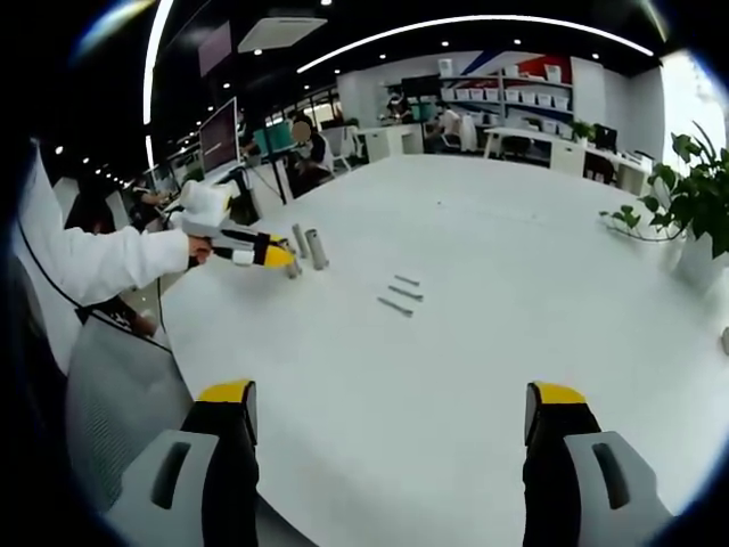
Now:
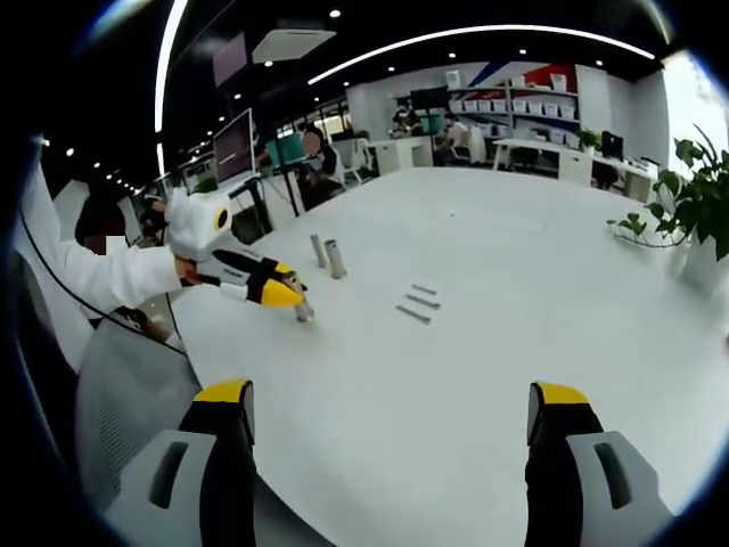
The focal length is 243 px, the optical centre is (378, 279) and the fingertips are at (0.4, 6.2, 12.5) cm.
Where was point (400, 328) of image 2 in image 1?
[385, 321]
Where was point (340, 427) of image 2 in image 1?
[324, 424]
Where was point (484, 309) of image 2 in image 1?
[471, 301]
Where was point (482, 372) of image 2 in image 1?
[469, 367]
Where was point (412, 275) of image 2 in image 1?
[399, 264]
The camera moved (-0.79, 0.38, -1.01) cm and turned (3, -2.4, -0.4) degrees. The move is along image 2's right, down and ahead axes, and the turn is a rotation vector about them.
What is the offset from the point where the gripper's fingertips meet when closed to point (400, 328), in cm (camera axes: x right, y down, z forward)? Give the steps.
In image 1: (385, 321)
Lens distortion: small
Corrected for the turn = (385, 321) rotated by (-3, 2.4, 0.4) degrees = (395, 334)
Parallax in y = 334 - 328 = 6 px, too small to triangulate
Estimated depth ≈ 28.6 cm
Right of the camera = (x - centre x) · depth / focal length = (400 - 378) · 28.6 / 243 = 2.6 cm
Down from the camera = (y - centre y) · depth / focal length = (328 - 279) · 28.6 / 243 = 5.8 cm
Offset = (right, down, depth) - fingertips = (2.6, 5.8, 28.6) - (0.4, 6.2, 12.5) = (2.2, -0.4, 16.1) cm
Between the fingers? no
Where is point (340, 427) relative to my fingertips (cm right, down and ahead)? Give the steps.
In image 1: (324, 424)
Lens distortion: significant, but it mostly cancels in the depth
Corrected for the turn = (324, 424) rotated by (-3, 2.4, 0.4) degrees = (332, 440)
Parallax in y = 440 - 427 = 13 px
Pixels from centre = 440 - 279 = 161 px
Depth = (focal length · move down - pixels from centre · move ahead) / parallax = (243 · 0.38 - 161 · (-1.01)) / 13 = (92.34 - (-162.61)) / 13 = 254.95 / 13 = 19.6 cm
Right of the camera ≈ -3.7 cm
Down from the camera ≈ 14.0 cm
Offset = (right, down, depth) - fingertips = (-3.7, 14.0, 19.6) - (0.4, 6.2, 12.5) = (-4.1, 7.8, 7.1) cm
Between the fingers? no
